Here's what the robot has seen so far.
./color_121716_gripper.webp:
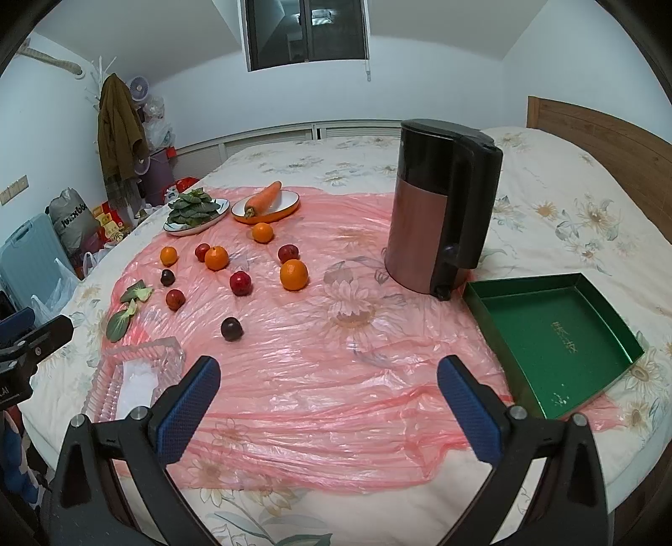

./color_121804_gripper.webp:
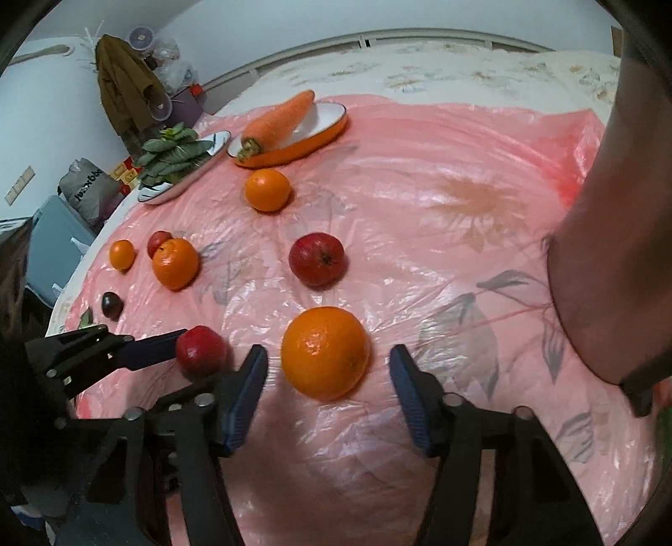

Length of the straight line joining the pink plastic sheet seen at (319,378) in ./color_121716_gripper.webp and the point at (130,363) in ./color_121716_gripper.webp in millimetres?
269
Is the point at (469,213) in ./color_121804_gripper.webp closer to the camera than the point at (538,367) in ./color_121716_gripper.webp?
yep
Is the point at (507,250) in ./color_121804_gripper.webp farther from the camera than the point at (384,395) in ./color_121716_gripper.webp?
nope
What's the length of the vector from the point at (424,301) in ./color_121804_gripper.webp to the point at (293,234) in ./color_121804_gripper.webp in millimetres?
107
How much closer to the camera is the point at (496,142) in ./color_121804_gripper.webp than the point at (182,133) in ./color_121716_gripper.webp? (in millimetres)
1538
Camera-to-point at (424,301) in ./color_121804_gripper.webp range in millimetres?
133
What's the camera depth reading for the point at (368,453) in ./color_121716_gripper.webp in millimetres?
180
